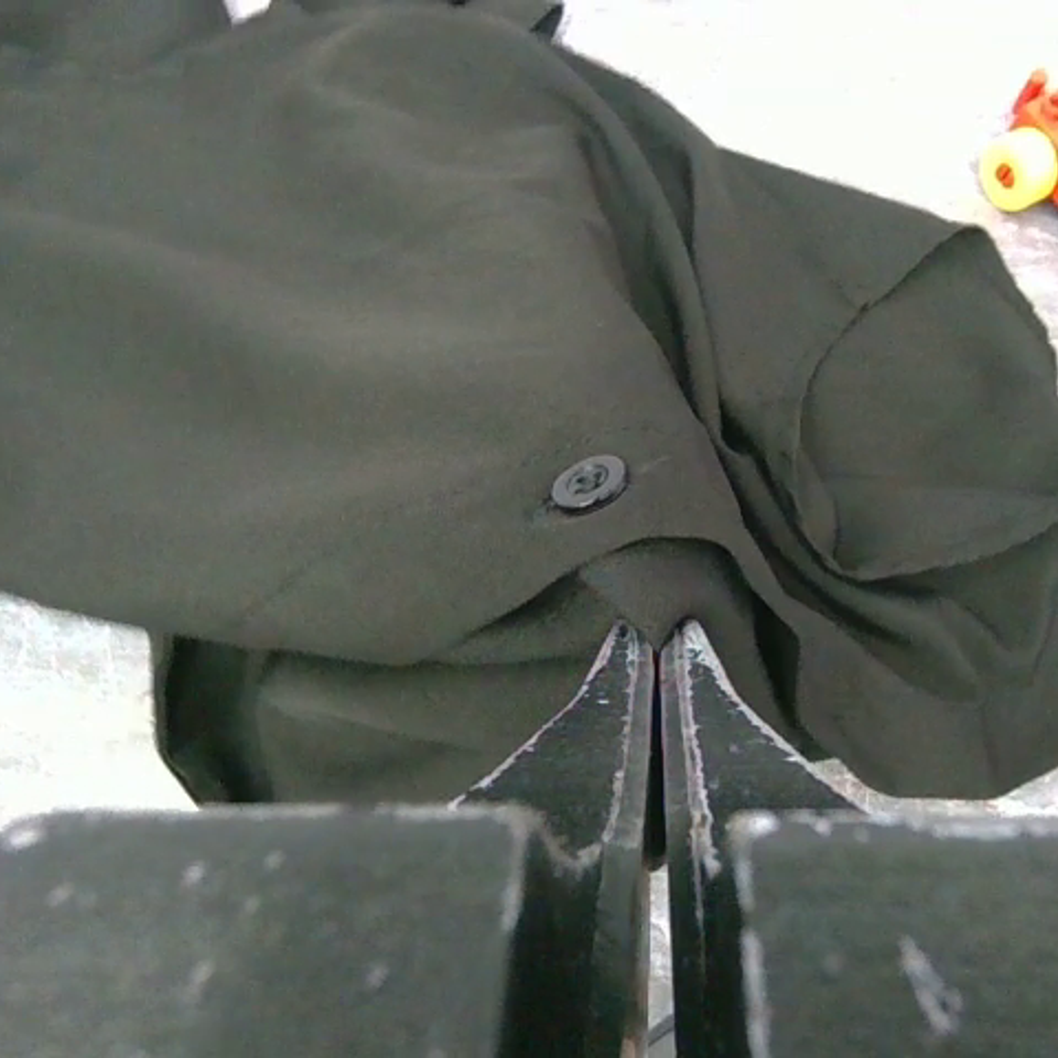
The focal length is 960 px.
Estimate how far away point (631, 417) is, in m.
0.233
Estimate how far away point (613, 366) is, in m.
0.237
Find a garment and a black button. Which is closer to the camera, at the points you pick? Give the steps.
Garment: at (217, 296), depth ≈ 25.6 cm
Black button: at (594, 483), depth ≈ 22.7 cm
Comparison: 22.7 < 25.6
Answer: black button
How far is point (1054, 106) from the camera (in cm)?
34.6
